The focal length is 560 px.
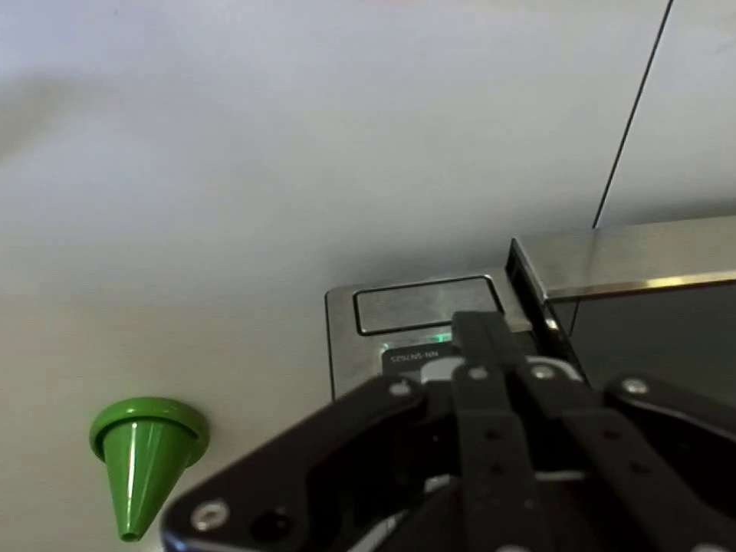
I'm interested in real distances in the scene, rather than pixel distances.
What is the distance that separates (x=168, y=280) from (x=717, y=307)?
0.841ft

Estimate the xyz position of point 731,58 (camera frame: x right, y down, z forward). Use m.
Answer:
(0.157, -0.094, 0.241)

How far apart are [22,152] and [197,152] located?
6.9cm

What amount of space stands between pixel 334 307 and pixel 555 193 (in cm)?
12.3

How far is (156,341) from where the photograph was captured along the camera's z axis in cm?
31.0

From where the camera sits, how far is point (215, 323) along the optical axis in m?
0.306

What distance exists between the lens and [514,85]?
0.780ft

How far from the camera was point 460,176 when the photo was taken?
0.264 metres

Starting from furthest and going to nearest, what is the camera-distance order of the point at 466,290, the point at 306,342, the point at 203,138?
the point at 306,342, the point at 466,290, the point at 203,138

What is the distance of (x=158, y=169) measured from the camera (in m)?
0.244

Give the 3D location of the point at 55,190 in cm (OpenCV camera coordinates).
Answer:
(-13.4, -3.7, 24.5)

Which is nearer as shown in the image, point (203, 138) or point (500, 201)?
point (203, 138)

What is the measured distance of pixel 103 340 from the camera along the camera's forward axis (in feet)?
1.004

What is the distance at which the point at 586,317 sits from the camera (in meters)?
0.225

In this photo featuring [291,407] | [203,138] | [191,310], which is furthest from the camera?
[291,407]

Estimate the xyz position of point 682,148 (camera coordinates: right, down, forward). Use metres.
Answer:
(0.152, -0.062, 0.269)

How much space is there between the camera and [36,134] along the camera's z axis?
22.9 centimetres

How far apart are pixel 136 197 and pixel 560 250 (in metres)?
0.190

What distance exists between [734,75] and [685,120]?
26 millimetres

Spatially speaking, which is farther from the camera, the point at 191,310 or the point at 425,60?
the point at 191,310

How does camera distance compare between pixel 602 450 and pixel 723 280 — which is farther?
pixel 723 280

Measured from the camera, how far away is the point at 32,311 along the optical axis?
0.287 meters

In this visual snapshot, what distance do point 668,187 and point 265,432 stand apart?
0.925ft
